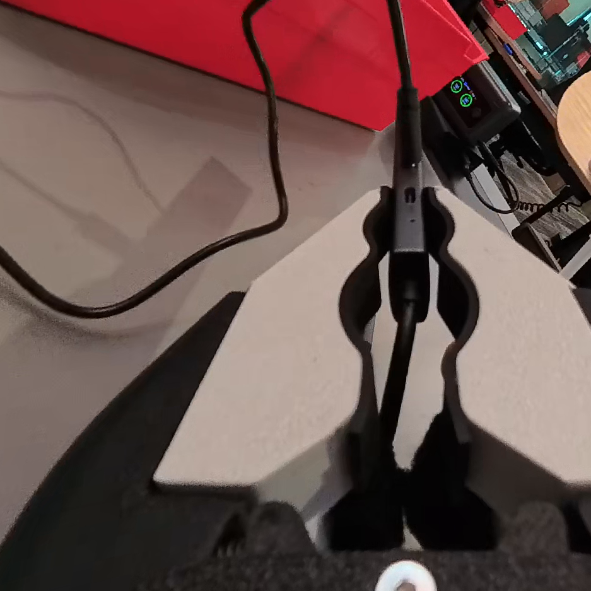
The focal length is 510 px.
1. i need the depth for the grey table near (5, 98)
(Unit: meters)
The camera is 0.189 metres from the grey table near (5, 98).
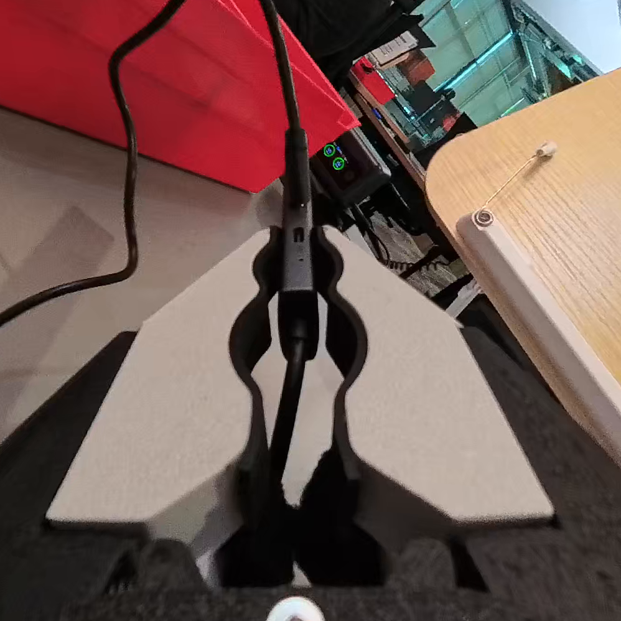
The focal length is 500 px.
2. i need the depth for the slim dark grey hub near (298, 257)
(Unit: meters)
The camera is 0.125 metres from the slim dark grey hub near (298, 257).
